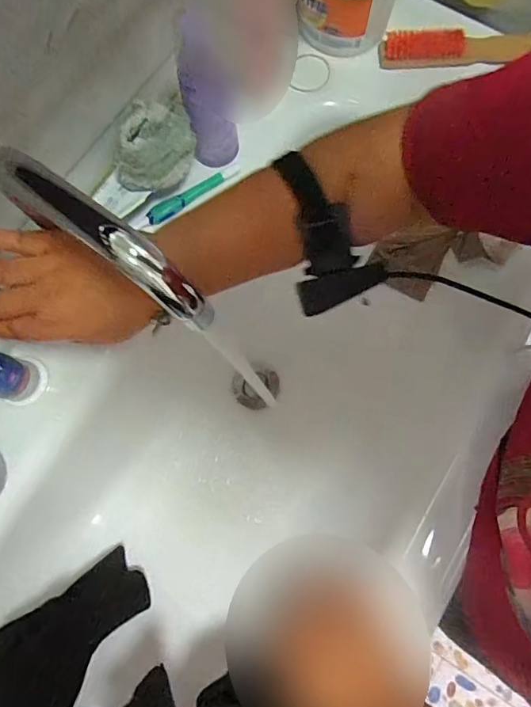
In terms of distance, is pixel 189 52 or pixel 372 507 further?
pixel 372 507

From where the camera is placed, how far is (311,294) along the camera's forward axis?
36.0 centimetres

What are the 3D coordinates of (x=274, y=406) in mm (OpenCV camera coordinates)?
(14, 66, 587)

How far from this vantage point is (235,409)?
0.58m

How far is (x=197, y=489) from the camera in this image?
56.7cm

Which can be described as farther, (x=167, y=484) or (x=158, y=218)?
(x=167, y=484)

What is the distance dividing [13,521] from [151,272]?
0.37 meters

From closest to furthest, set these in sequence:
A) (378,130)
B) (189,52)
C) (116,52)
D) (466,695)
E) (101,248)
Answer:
(101,248) < (378,130) < (116,52) < (189,52) < (466,695)

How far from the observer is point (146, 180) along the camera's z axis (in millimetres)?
442

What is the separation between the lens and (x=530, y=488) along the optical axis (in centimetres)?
28.3

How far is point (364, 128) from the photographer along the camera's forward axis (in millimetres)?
306

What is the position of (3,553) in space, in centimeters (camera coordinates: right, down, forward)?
(-25.5, 19.5, 47.7)

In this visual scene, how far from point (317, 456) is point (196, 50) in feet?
1.53

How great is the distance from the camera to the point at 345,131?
0.31 metres

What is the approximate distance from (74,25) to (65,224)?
0.735ft

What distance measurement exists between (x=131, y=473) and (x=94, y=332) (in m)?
0.24

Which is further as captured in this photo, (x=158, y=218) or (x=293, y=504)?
(x=293, y=504)

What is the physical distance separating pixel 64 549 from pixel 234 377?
0.26m

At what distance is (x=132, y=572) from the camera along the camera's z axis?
0.52 m

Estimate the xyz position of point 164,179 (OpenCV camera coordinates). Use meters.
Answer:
(-0.096, -0.170, 0.451)

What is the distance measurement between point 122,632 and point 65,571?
85 millimetres

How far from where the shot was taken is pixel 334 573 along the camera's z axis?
41.6 cm

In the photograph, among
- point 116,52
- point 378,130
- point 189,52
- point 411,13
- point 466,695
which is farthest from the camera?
point 466,695
